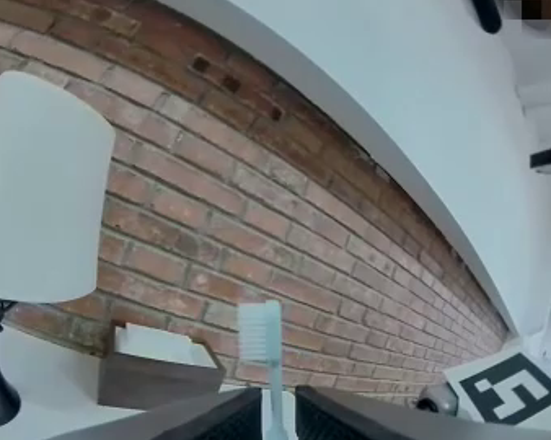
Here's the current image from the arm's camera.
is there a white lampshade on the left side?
yes, there is
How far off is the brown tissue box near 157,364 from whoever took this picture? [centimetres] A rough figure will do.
From where the picture was taken, the brown tissue box near 157,364 is about 31 centimeters away.
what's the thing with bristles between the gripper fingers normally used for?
brushing teeth
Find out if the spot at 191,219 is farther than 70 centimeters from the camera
No.
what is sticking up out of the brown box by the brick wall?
tissue
